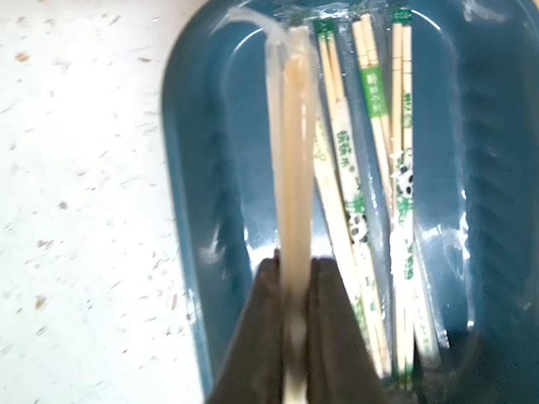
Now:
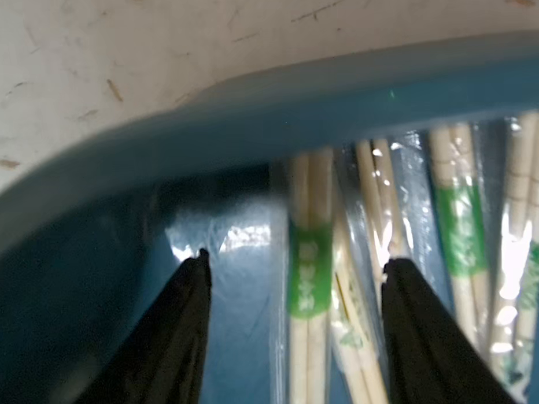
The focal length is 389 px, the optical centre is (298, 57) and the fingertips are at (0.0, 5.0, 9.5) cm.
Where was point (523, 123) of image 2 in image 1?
[394, 31]
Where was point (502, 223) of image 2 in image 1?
[392, 81]
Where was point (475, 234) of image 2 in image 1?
[379, 92]
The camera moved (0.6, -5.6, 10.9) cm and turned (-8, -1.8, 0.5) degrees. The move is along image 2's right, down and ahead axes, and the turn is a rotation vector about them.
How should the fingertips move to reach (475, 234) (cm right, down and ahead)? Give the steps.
Same point in image 1: (379, 92)
Lens distortion: small
With the camera's turn undone = (379, 92) rotated by (8, 1.8, -0.5) degrees = (392, 37)
Disparity in y = 37 − 234 = -197 px
Pixels from centre = 37 − 57 = -20 px
Depth = (focal length × move down − pixels from centre × move ahead) ÷ disparity = (389 × (-5.6) − (-20) × 10.9) ÷ (-197) = (-2178.4 − (-218)) ÷ (-197) = -1960.4 ÷ (-197) = 10.0 cm
Right of the camera ≈ 4.5 cm
Down from the camera ≈ 4.3 cm
Offset = (right, down, depth) − fingertips = (4.5, 4.3, 10.0) − (0.0, 5.0, 9.5) = (4.5, -0.7, 0.5) cm
Is that point where the fingertips would close? maybe
